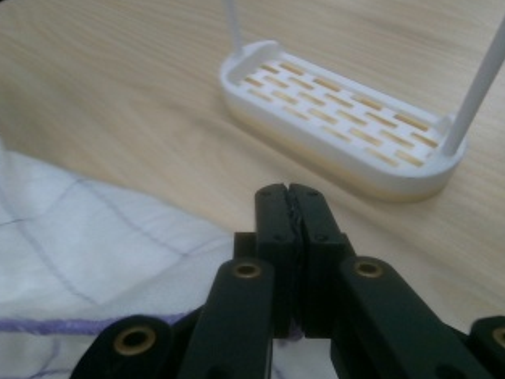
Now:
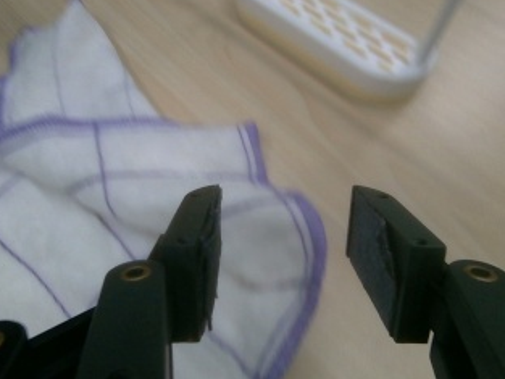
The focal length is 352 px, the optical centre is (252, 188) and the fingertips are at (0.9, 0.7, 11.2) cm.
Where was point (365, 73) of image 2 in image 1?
[383, 171]
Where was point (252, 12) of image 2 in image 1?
[247, 112]
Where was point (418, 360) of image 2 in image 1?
out of view
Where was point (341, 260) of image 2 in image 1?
out of view
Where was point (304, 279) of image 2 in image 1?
out of view
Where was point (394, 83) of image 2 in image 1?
[420, 178]
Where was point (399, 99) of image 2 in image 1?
[429, 194]
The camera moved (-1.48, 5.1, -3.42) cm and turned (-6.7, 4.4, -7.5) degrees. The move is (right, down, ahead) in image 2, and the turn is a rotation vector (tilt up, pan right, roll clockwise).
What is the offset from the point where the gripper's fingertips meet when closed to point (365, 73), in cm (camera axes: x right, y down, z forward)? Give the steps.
Match in image 1: (383, 171)
Lens distortion: small
With the camera's turn undone = (383, 171) rotated by (6.7, -4.4, 7.5) degrees = (358, 146)
Parallax in y = 146 - 73 = 73 px
Pixels from centre = 146 - 188 = -42 px
Depth = (focal length * move down - pixels from centre * move ahead) / parallax = (352 * 5.1 - (-42) * (-3.42)) / 73 = (1795.2 - 143.64) / 73 = 1651.56 / 73 = 22.6 cm
Right of the camera = (x - centre x) * depth / focal length = (365 - 252) * 22.6 / 352 = 7.3 cm
Down from the camera = (y - centre y) * depth / focal length = (73 - 188) * 22.6 / 352 = -7.4 cm
Offset = (right, down, depth) - fingertips = (7.3, -7.4, 22.6) - (0.9, 0.7, 11.2) = (6.4, -8.1, 11.4) cm
Between the fingers? no
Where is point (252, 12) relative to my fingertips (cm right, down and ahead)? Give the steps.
Match in image 1: (247, 112)
Lens distortion: small
With the camera's turn undone = (247, 112) rotated by (6.7, -4.4, 7.5) degrees = (232, 66)
Parallax in y = 66 - 12 = 54 px
Pixels from centre = 66 - 188 = -122 px
Depth = (focal length * move down - pixels from centre * move ahead) / parallax = (352 * 5.1 - (-122) * (-3.42)) / 54 = (1795.2 - 417.24) / 54 = 1377.96 / 54 = 25.5 cm
Right of the camera = (x - centre x) * depth / focal length = (252 - 252) * 25.5 / 352 = 0.0 cm
Down from the camera = (y - centre y) * depth / focal length = (12 - 188) * 25.5 / 352 = -12.8 cm
Offset = (right, down, depth) - fingertips = (0.0, -12.8, 25.5) - (0.9, 0.7, 11.2) = (-0.9, -13.5, 14.3) cm
Between the fingers? no
